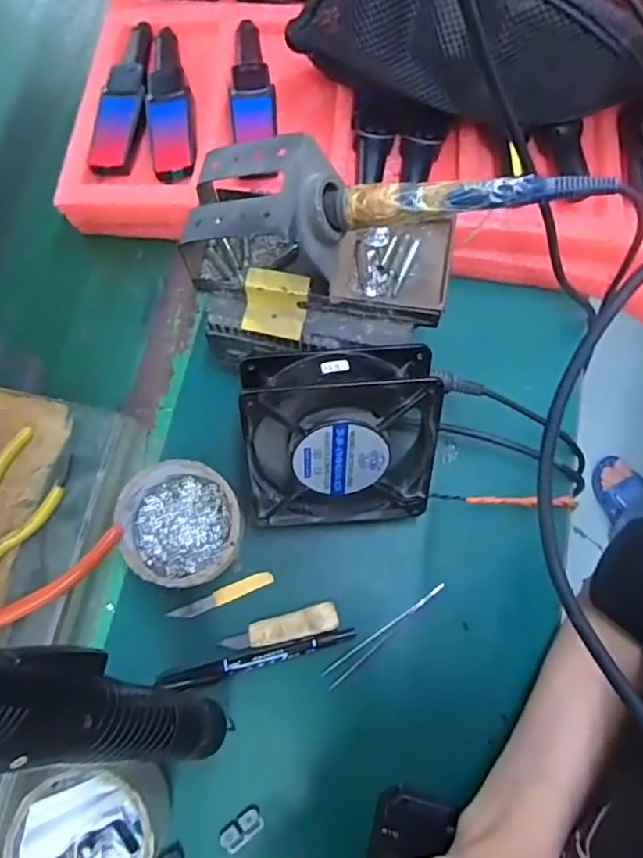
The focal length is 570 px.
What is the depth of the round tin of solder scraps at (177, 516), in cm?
39.7
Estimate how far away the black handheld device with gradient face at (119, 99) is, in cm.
48.2
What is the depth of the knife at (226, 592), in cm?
40.9
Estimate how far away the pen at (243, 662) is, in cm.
39.2
